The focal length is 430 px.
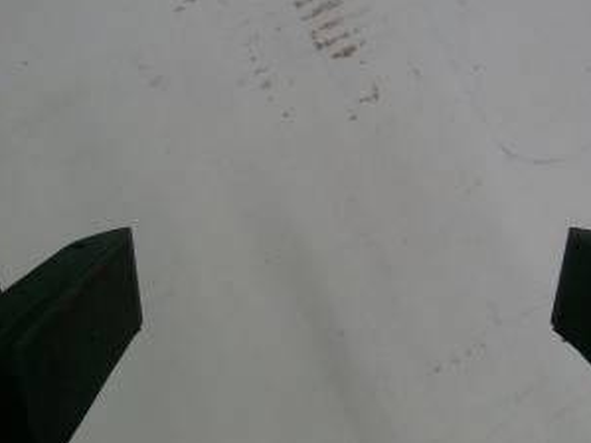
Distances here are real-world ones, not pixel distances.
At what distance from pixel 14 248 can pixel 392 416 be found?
0.233 m

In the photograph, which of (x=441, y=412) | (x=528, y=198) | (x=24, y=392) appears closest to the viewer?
(x=24, y=392)

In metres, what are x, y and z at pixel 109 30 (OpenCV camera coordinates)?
(-0.117, -0.120, 0.270)

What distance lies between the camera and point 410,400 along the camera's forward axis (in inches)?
9.34

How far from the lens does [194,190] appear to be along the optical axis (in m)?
0.254

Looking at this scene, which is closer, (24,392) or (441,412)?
(24,392)

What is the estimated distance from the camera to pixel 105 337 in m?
0.081

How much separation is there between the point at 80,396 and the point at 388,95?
24.1cm

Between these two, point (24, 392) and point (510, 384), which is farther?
point (510, 384)

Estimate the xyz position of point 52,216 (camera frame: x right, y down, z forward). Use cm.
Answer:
(-14.1, -0.3, 25.0)

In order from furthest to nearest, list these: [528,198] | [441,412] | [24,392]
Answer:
[528,198], [441,412], [24,392]

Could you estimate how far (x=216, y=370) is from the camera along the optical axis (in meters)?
0.239

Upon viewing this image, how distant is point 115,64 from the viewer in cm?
26.6

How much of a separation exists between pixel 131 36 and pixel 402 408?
0.901ft

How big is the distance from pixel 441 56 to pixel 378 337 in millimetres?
180

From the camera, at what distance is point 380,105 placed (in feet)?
0.870

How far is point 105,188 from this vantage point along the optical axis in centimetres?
25.4

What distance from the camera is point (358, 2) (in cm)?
27.6

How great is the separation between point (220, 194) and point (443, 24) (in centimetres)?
18.2

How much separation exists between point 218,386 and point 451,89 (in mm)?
226

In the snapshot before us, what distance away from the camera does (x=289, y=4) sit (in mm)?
275

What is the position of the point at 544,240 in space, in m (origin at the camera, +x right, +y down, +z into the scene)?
(0.150, 0.011, 0.254)
